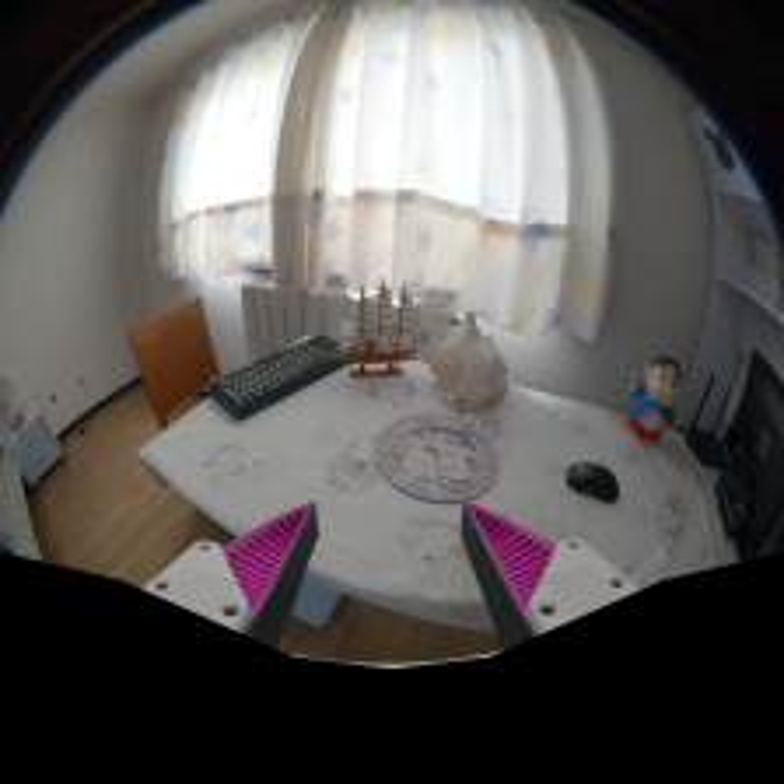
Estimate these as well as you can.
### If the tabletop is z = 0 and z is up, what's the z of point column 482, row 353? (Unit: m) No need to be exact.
Its height is 0.12 m.

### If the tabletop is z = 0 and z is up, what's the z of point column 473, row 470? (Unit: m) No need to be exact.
It's 0.00 m up.

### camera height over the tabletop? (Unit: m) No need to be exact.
The camera is at 0.37 m.

